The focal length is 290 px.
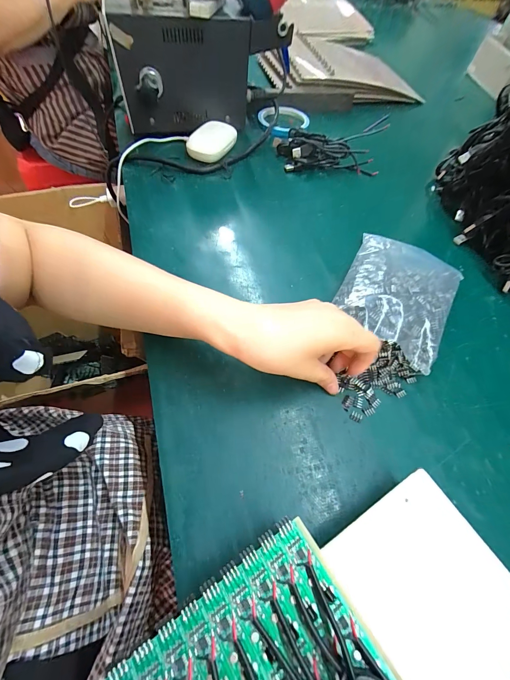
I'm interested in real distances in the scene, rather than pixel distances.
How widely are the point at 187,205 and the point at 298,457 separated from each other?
1.145 feet

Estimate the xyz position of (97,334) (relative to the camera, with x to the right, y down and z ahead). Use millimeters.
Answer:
(-523, -18, 972)

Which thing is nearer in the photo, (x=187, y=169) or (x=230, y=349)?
(x=230, y=349)

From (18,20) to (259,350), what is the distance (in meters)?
0.806

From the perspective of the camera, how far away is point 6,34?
53.6 centimetres

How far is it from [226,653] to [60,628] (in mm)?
161

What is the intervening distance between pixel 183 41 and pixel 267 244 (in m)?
0.292

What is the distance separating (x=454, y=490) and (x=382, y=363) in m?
0.116

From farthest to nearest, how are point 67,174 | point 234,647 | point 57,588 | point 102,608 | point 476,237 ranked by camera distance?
point 67,174
point 476,237
point 102,608
point 57,588
point 234,647

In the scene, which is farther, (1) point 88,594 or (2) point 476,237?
(2) point 476,237

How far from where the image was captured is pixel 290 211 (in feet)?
1.334

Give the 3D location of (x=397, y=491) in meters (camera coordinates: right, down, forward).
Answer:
(0.098, 0.105, 0.202)

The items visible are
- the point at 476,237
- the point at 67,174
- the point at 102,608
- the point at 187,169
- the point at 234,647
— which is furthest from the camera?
the point at 67,174

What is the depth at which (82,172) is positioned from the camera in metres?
0.814

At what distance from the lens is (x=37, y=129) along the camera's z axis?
725mm

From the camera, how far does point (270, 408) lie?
263 mm

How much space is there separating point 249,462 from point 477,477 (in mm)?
190

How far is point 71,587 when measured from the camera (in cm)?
24.0

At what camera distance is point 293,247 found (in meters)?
0.374

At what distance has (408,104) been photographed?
2.001ft

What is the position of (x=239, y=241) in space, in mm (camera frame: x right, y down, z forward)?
(-20, -123, 368)

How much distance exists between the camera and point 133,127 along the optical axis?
45.2 cm

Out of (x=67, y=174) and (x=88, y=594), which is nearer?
(x=88, y=594)
